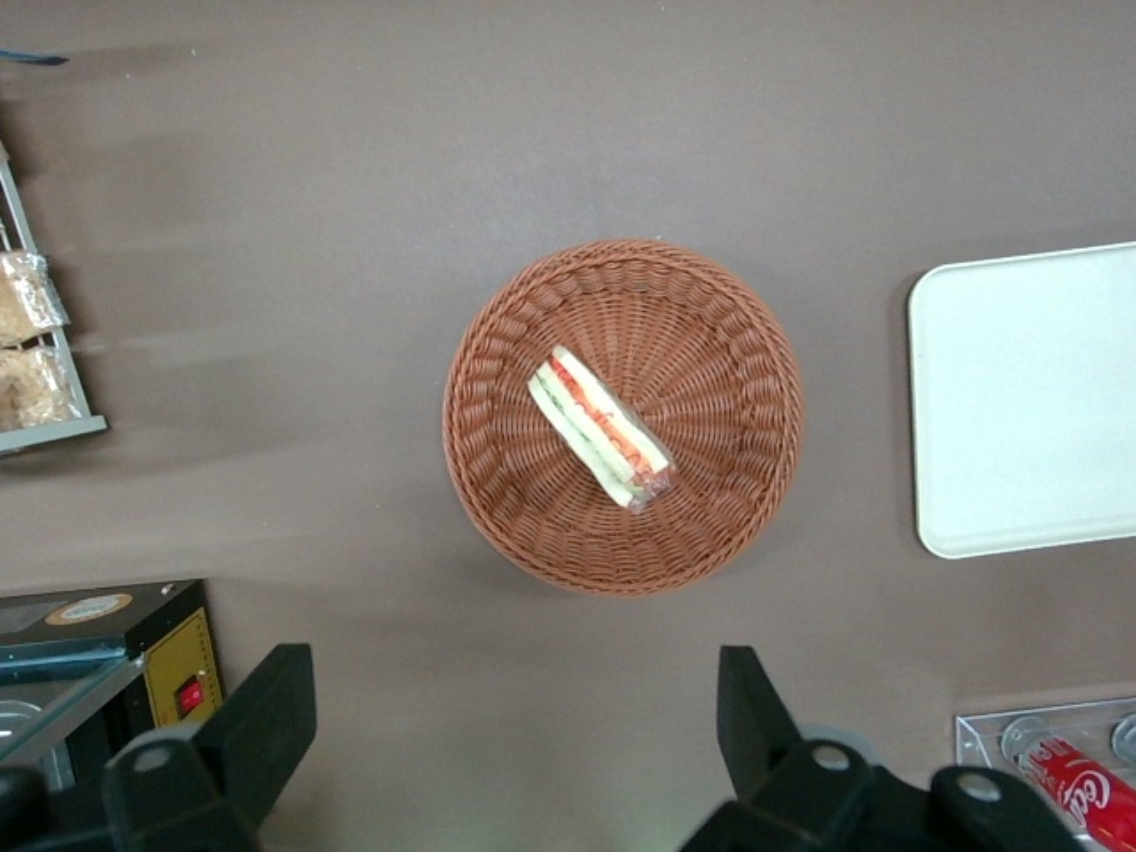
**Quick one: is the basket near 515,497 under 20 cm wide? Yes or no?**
No

